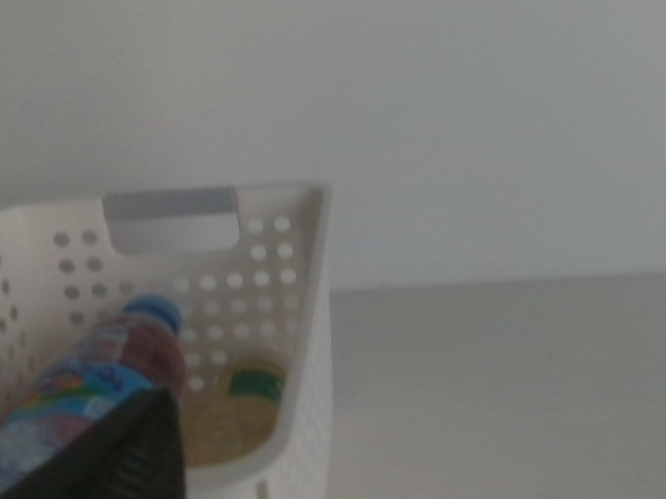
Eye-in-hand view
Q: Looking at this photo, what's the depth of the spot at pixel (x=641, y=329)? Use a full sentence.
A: The estimated depth of the spot at pixel (x=641, y=329) from the camera is 55.7 cm.
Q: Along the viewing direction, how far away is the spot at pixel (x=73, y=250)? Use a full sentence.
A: Seen from the camera, the spot at pixel (x=73, y=250) lies at a depth of 48.9 cm.
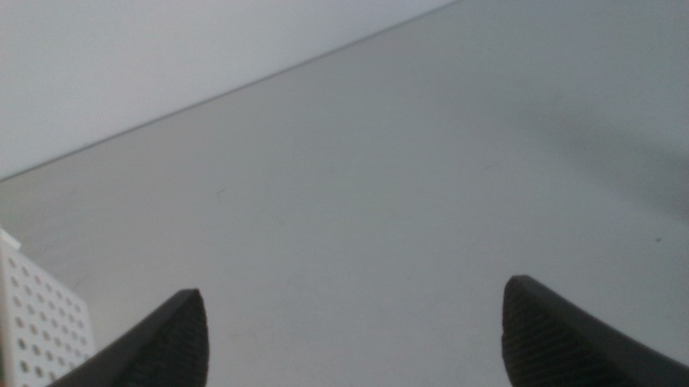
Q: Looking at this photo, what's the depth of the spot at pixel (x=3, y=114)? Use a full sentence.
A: The estimated depth of the spot at pixel (x=3, y=114) from the camera is 45.2 cm.
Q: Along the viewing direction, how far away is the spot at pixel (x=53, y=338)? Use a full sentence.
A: Seen from the camera, the spot at pixel (x=53, y=338) lies at a depth of 33.5 cm.
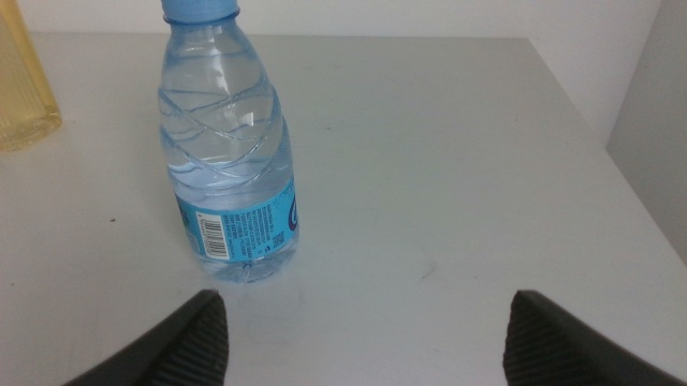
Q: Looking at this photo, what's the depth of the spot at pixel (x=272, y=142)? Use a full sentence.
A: The estimated depth of the spot at pixel (x=272, y=142) from the camera is 24.1 cm.
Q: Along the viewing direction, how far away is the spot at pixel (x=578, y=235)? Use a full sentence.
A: Seen from the camera, the spot at pixel (x=578, y=235) lies at a depth of 31.8 cm.
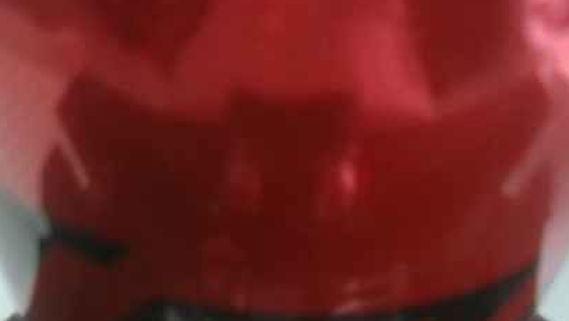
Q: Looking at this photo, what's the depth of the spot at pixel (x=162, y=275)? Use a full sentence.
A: The estimated depth of the spot at pixel (x=162, y=275) from the camera is 18.4 cm.
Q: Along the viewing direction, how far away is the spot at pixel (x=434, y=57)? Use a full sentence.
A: Seen from the camera, the spot at pixel (x=434, y=57) lies at a depth of 23.0 cm.
